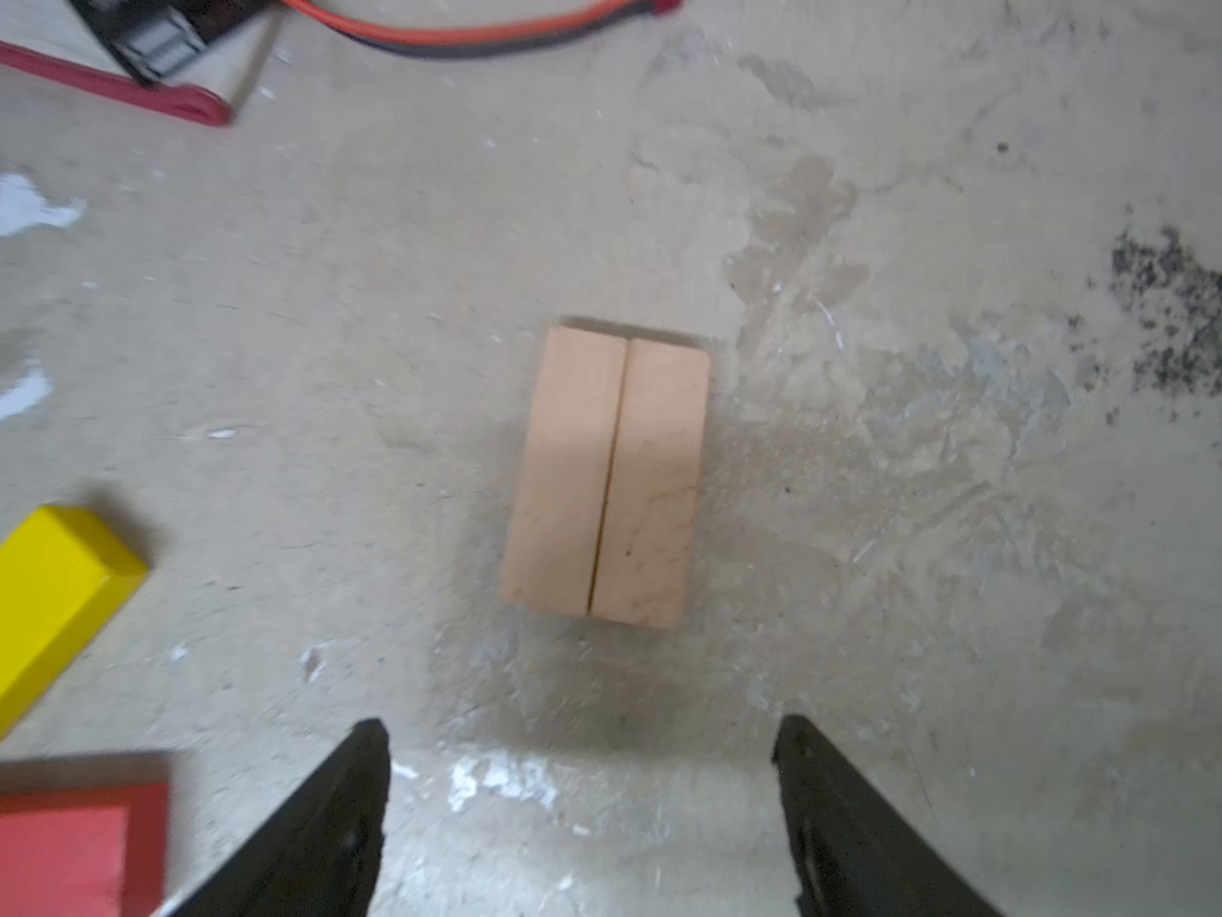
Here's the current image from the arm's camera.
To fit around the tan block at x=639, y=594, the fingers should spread 2.5 cm.
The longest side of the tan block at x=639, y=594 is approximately 7.4 cm.
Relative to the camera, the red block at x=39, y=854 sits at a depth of 12.6 cm.
